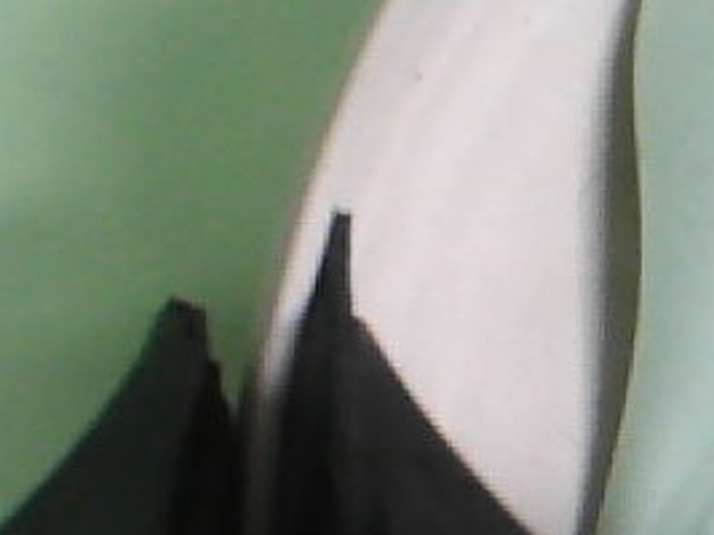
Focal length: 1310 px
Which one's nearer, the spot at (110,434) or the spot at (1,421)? The spot at (110,434)
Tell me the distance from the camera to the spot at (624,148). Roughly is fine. 19 centimeters
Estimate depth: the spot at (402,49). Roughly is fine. 16 centimeters
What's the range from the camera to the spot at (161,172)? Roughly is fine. 21 centimeters
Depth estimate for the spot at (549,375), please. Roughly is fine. 18 centimeters
